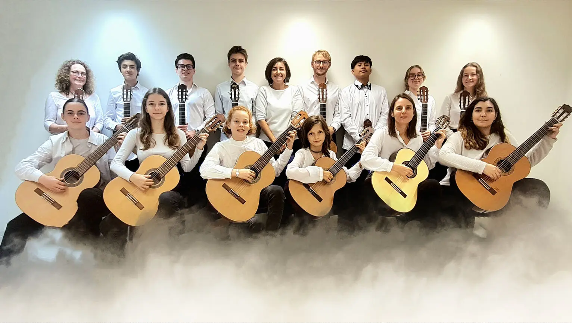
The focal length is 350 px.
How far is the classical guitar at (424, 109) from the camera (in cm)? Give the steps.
Edge pixels: (423, 85), (423, 132)
Real size ≈ 31.1 cm
Size in the image = 132 - 85 = 47 px
Depth = focal length × real size / size in the image = 350 × 31.1 / 47 = 231.6 cm
